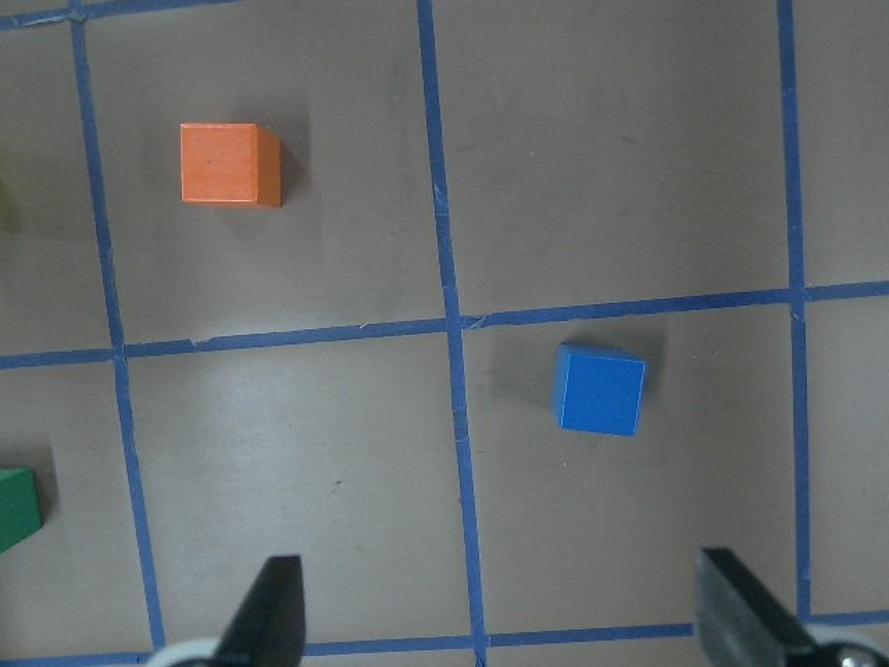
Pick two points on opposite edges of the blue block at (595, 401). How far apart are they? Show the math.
Actual span: about 5.2 cm
Edges: (592, 432), (602, 349)
Span in the image = sqrt((602 - 592)^2 + (432 - 349)^2) = 84 px
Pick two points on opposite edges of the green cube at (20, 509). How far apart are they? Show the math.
Actual span: about 5.2 cm
Edges: (20, 468), (20, 541)
Span in the image = 541 - 468 = 73 px
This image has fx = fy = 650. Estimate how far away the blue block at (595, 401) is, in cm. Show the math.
Distance = focal length * actual span / span in the image = 650 * 5.2 / 84 = 40.2 cm
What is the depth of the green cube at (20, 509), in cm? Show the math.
Distance = focal length * actual span / span in the image = 650 * 5.2 / 73 = 46.3 cm
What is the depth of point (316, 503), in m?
0.476
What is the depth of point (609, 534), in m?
0.467
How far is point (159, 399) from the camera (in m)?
0.473
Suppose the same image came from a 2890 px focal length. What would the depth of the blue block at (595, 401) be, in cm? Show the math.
Distance = focal length * actual span / span in the image = 2890 * 5.2 / 84 = 178.9 cm
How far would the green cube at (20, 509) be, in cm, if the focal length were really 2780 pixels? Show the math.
Distance = focal length * actual span / span in the image = 2780 * 5.2 / 73 = 198.0 cm
